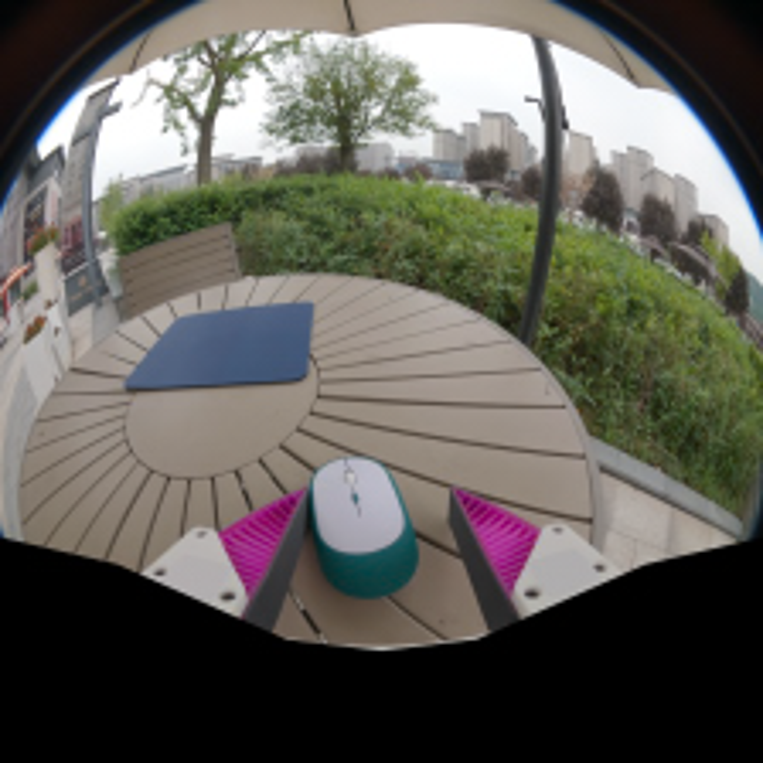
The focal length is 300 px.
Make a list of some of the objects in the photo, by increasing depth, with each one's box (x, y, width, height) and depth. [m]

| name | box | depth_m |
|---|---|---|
| dark blue mouse pad | [126, 303, 187, 89] | 0.353 |
| brown slatted chair | [119, 221, 123, 99] | 0.744 |

